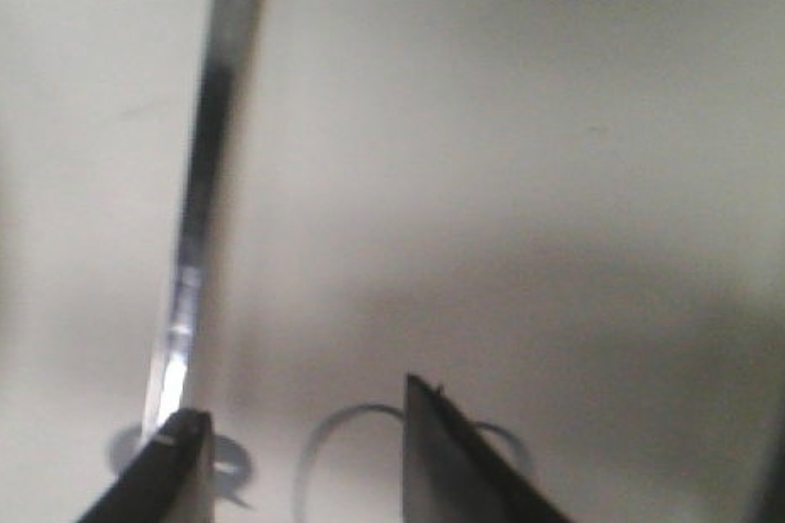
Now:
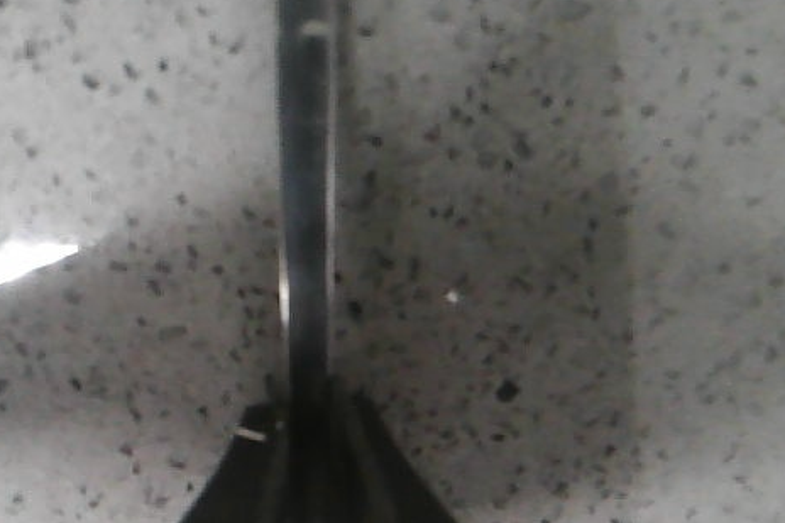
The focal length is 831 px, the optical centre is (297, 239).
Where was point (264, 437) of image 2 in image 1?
on the gripper
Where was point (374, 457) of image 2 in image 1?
on the gripper
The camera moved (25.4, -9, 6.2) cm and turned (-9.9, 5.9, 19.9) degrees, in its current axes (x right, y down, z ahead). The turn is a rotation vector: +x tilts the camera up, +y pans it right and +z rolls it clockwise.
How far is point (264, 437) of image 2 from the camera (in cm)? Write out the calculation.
Match in image 1: it moves with the camera, so can't triangulate
Depth ≈ 10.1 cm
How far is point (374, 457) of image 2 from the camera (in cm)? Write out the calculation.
Match in image 1: it moves with the camera, so can't triangulate
Depth ≈ 9.4 cm
